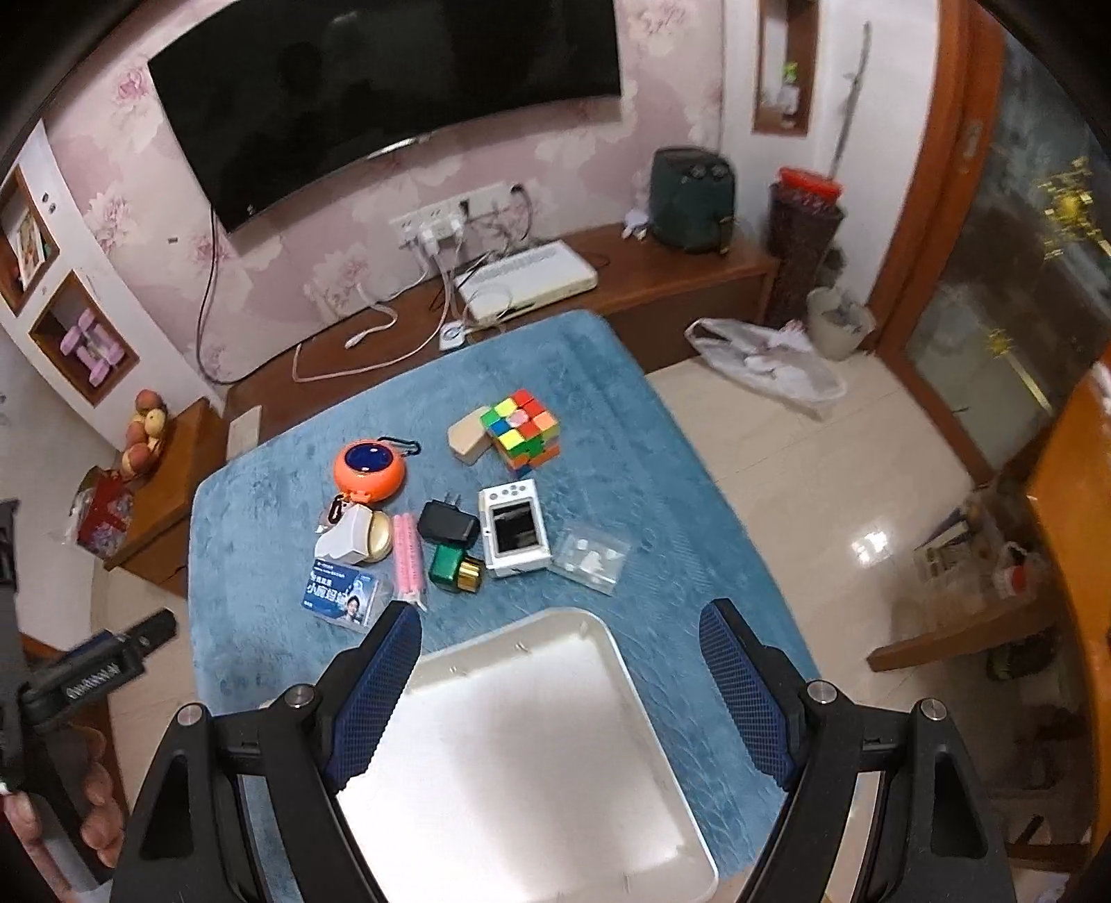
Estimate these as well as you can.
the colour cube how wide
[centimeters] 6.0
Let me check the distance from the blue cloth at pixel [626, 471] to the colour cube at pixel [522, 428]. [centimeters] 11.1
